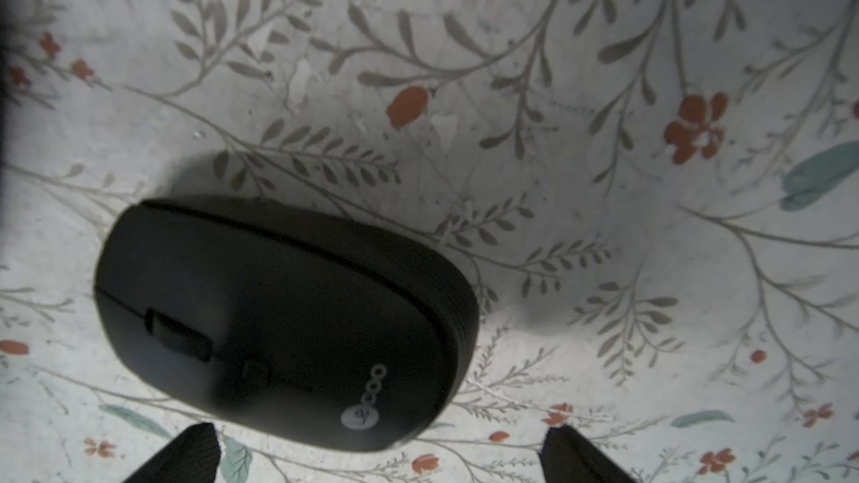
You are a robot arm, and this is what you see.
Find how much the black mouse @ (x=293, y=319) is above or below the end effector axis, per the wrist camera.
Up 1.6 inches.
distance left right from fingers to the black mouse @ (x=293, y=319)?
Left 0.8 inches.
